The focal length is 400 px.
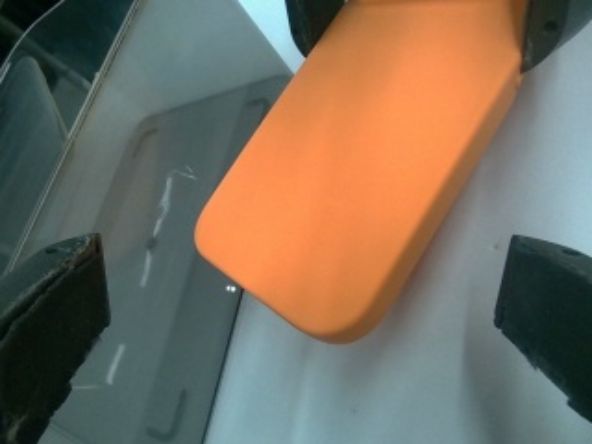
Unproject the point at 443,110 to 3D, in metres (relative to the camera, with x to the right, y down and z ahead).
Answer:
(0.038, -0.029, 0.107)

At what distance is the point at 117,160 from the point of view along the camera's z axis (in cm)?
31.5

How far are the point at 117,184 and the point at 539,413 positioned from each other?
0.944 feet

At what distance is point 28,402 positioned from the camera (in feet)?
0.190

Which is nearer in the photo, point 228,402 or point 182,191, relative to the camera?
point 228,402

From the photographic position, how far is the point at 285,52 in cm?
25.1

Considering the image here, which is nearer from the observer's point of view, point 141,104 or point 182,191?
point 182,191

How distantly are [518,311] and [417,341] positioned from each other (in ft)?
0.204

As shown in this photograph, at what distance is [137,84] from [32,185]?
10.9 cm

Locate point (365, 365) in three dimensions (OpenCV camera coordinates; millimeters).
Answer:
(25, 52, 147)

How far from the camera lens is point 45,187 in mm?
303

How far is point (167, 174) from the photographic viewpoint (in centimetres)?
26.7

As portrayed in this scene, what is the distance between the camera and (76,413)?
214 mm

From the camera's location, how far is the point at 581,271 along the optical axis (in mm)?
72

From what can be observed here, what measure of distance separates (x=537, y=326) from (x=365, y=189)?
0.049 meters

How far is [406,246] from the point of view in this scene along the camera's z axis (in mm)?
95

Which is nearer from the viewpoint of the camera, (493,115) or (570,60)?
(493,115)

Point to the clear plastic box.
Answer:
(143, 230)
